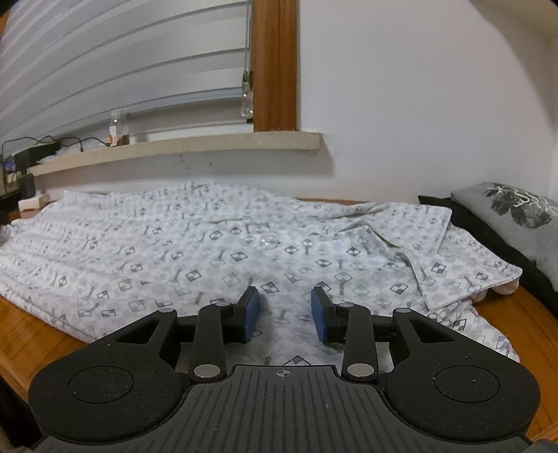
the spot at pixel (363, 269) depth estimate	19 centimetres
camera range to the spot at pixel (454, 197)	38 centimetres
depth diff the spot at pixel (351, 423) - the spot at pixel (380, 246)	-17 centimetres
